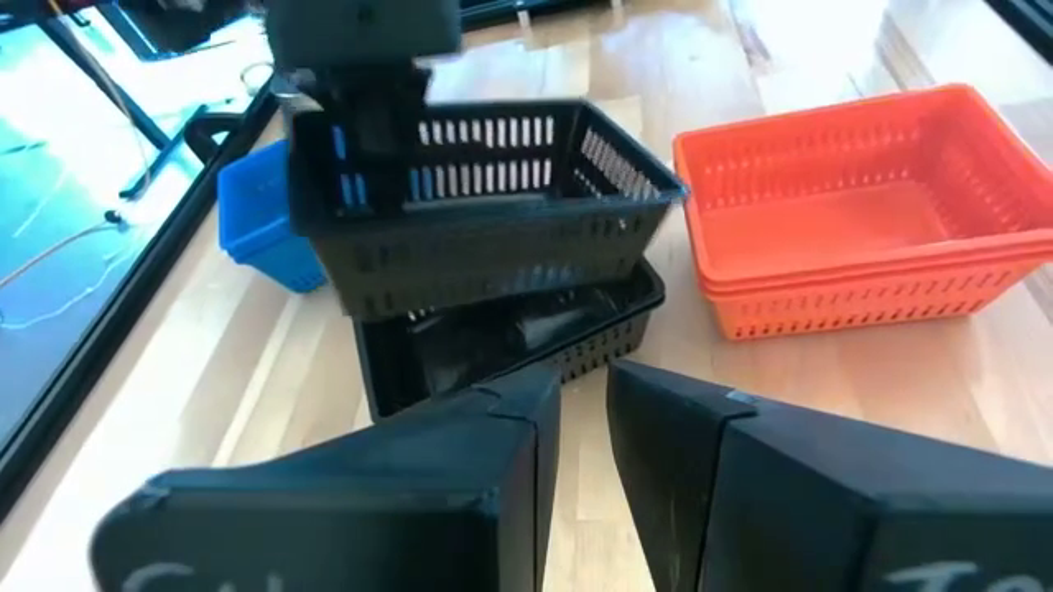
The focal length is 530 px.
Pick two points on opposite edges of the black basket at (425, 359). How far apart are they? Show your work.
True span ≈ 15.5 cm
Edges: (363, 373), (649, 311)
Span in pixels = √((649 − 363)² + (373 − 311)²) = 293 px
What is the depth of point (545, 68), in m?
0.611
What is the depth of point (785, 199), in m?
0.356
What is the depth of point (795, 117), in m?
0.315
